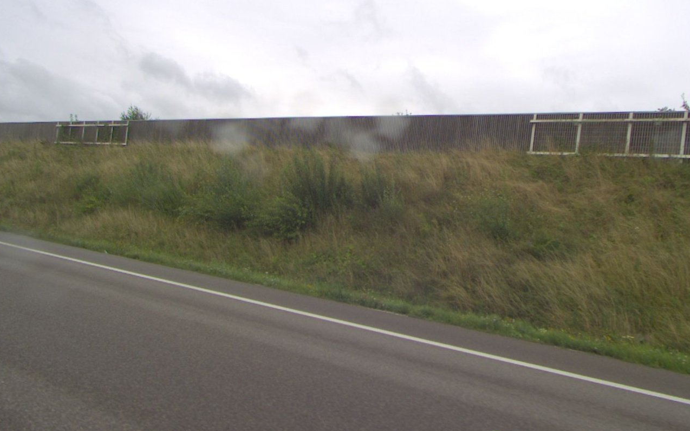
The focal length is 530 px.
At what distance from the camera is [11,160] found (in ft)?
152

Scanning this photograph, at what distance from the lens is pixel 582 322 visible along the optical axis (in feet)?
45.1

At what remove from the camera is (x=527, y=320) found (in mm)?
14326

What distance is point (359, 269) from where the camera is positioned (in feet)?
60.4

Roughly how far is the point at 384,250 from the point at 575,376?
11.4 meters

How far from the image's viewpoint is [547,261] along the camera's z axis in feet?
54.5

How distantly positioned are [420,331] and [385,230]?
10.3 m

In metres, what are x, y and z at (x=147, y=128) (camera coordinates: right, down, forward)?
(-14.87, -6.31, 42.18)

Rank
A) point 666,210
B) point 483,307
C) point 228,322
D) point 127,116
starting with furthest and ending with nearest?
point 127,116, point 666,210, point 483,307, point 228,322

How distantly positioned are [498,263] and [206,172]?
55.4ft

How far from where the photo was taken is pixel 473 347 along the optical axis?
9.29 metres

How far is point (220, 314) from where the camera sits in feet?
31.2

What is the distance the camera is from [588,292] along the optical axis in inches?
582

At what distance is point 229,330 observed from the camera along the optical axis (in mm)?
8125

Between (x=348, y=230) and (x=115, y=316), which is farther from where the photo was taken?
(x=348, y=230)

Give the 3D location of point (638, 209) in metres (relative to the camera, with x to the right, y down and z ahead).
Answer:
(10.21, -0.20, 17.91)

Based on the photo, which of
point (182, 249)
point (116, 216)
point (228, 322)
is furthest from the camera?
point (116, 216)

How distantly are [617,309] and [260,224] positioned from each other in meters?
14.0

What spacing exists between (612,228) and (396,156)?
11184 mm

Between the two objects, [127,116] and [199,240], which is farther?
[127,116]

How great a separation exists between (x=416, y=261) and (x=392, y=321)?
6.79m

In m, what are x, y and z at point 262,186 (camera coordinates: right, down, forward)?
(-4.06, -1.37, 27.32)

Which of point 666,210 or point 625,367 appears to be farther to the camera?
point 666,210
